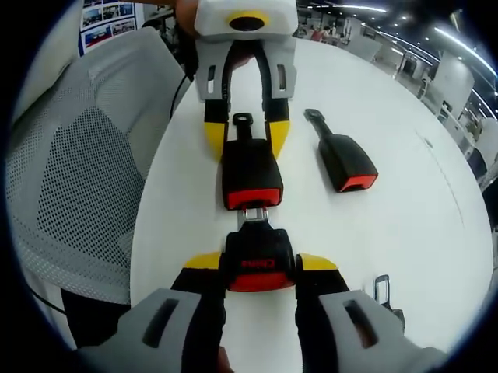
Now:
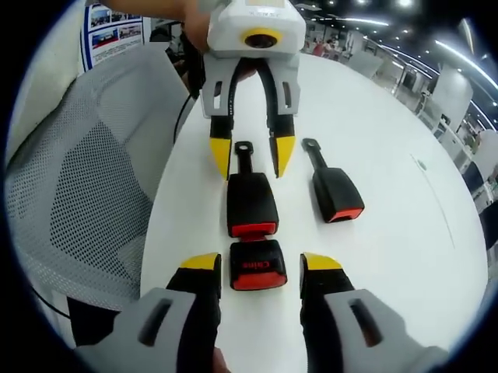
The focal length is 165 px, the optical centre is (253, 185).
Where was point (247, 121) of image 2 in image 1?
[246, 96]
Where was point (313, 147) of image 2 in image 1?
[317, 117]
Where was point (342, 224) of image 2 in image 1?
[354, 194]
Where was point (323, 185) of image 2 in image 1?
[331, 151]
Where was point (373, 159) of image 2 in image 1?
[379, 133]
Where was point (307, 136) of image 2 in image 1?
[309, 107]
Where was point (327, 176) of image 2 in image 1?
[335, 142]
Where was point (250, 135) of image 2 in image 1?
[248, 108]
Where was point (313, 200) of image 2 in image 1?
[321, 170]
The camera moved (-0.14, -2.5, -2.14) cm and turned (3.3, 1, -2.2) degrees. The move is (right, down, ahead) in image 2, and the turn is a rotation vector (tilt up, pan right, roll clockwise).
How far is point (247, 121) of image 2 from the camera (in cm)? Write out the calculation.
Match in image 1: (246, 96)
Lens distortion: too large to triangulate
Depth by eye: about 30.5 cm
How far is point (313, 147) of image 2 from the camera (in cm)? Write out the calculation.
Match in image 1: (317, 117)
Lens distortion: too large to triangulate
Depth by eye: about 26.1 cm
